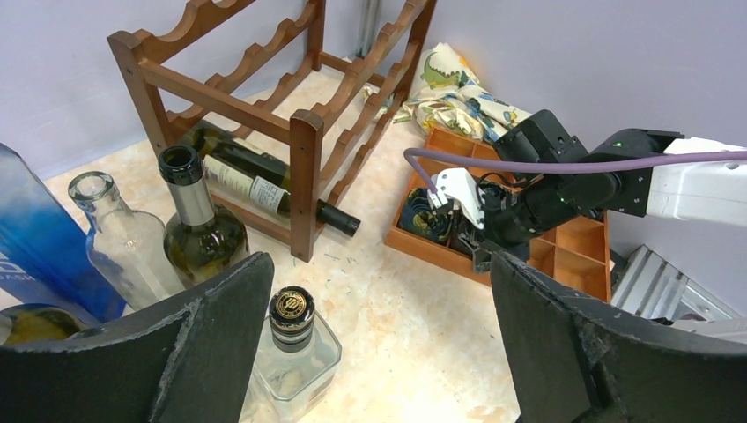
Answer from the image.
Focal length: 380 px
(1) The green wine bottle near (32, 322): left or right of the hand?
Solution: left
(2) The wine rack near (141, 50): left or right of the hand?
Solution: left
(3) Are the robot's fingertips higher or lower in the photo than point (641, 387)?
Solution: Higher
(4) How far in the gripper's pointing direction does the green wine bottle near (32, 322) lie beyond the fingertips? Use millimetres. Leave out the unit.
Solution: 33
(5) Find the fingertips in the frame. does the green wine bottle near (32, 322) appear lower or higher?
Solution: Lower
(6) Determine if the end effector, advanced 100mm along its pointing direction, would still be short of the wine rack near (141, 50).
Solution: Yes
